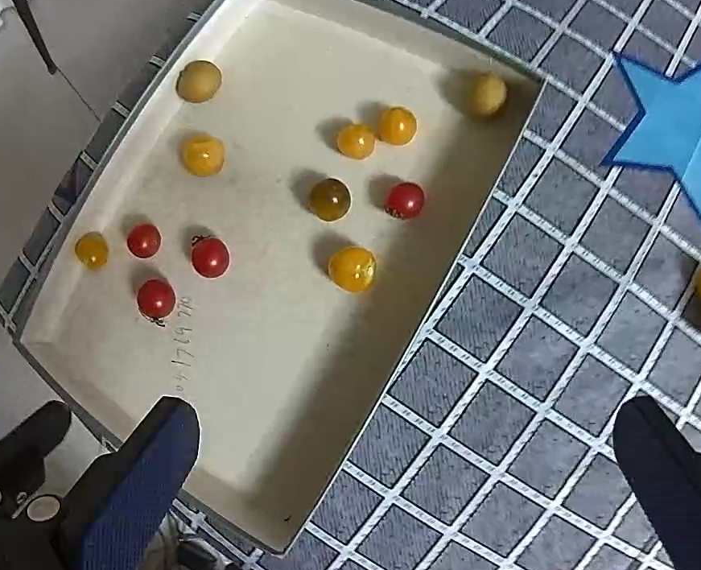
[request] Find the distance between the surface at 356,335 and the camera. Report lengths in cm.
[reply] 26.6 centimeters.
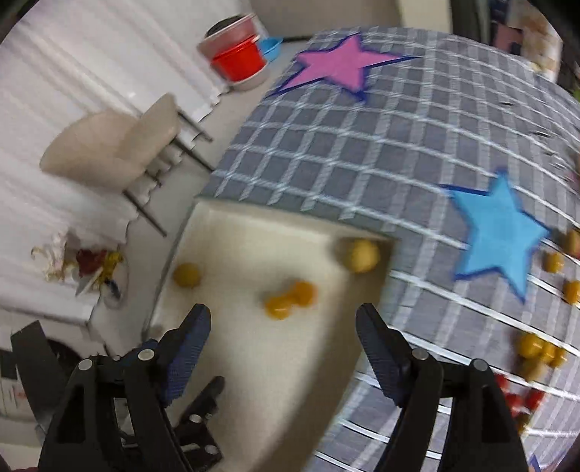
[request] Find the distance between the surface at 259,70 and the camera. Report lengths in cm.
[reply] 122.6 centimeters.
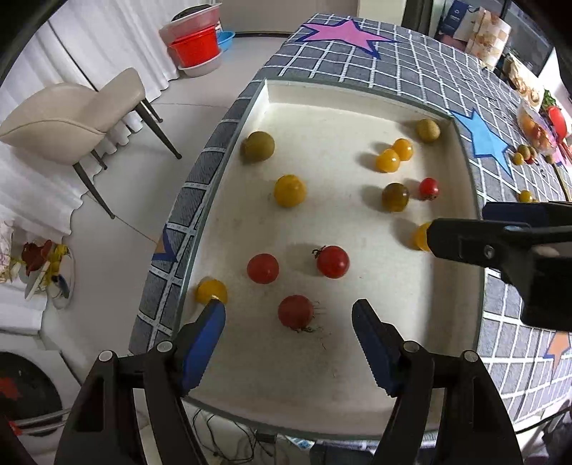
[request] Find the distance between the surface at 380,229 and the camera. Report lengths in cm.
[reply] 16.2 centimeters.
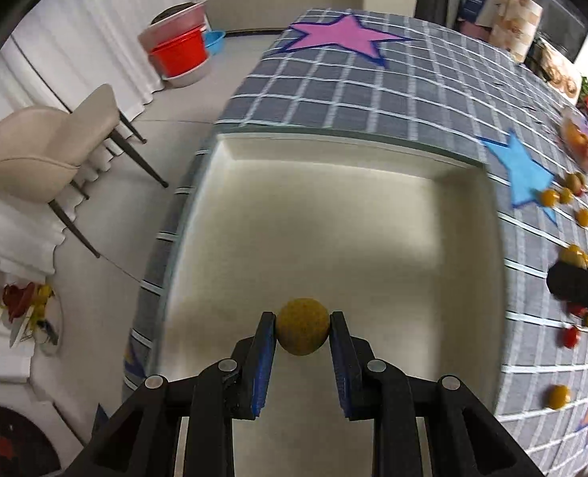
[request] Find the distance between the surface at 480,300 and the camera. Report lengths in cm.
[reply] 13.2 centimeters.
